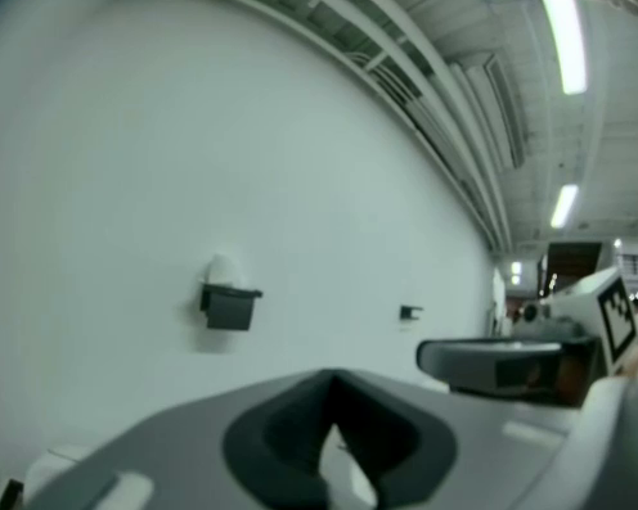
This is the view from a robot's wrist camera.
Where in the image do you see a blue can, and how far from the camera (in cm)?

no blue can in view

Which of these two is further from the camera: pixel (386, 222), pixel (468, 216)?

pixel (468, 216)

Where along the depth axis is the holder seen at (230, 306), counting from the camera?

51.8 cm

